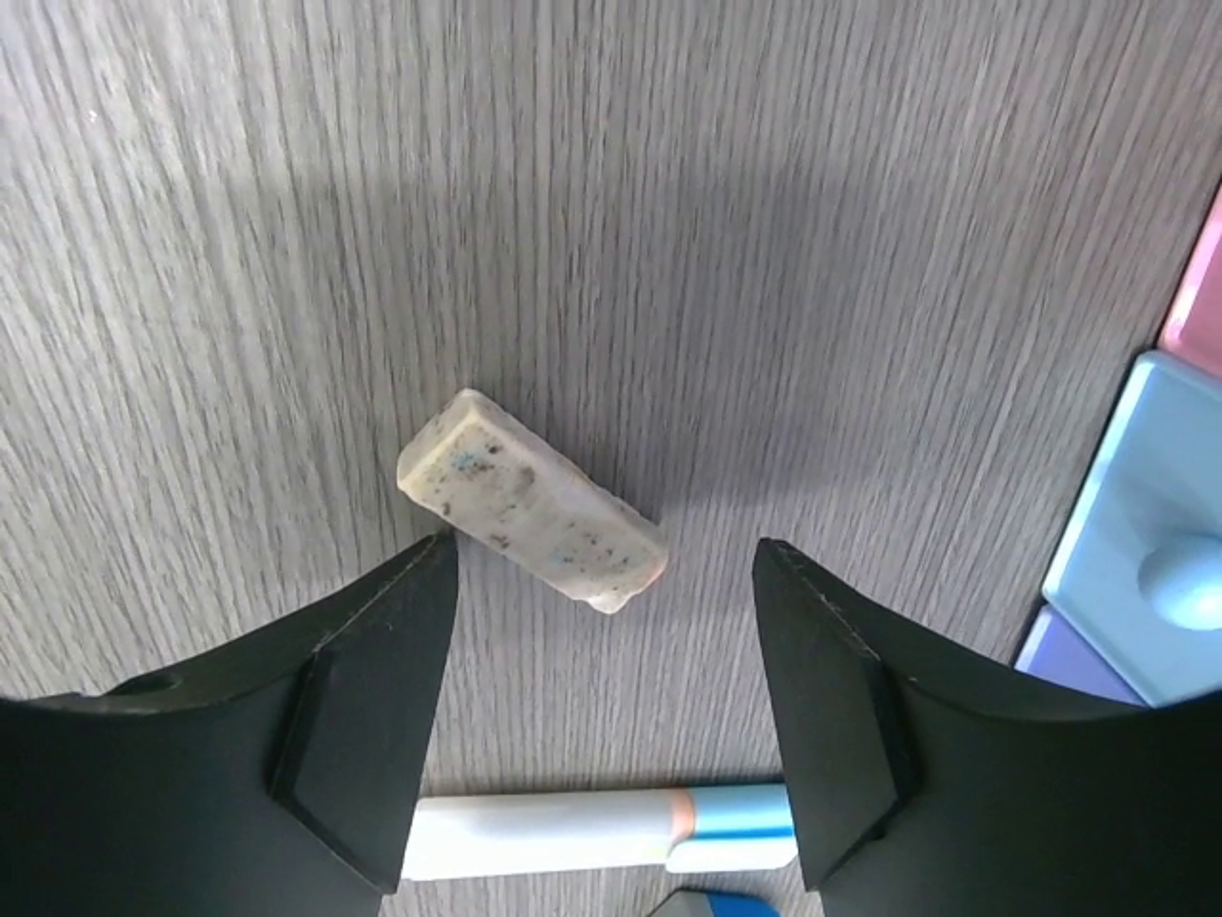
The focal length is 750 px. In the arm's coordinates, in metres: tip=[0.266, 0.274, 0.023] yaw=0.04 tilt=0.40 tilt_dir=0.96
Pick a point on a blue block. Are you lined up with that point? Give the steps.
Blue block: pixel (1138, 535)
Spot straight below the gripper: (599, 547)
Error right in the image: about 0.125 m
Error up in the image: about -0.010 m
Image right, in the arm's axes = (cos(yaw), sin(yaw)) = (cos(0.04), sin(0.04)) = (0.999, 0.040)
Image up, in the arm's axes = (-sin(yaw), cos(yaw)) = (-0.040, 0.999)
Move = error right * image right + error up * image up = 0.125 * (0.999, 0.040) + (-0.010) * (-0.040, 0.999) = (0.125, -0.005) m
Target = tip + move = (0.266, 0.274) + (0.125, -0.005) = (0.391, 0.269) m
Distance to move = sqrt(0.125^2 + (-0.005)^2) = 0.125 m
Lined up (within 0.02 m)? 0.125 >= 0.02, so no
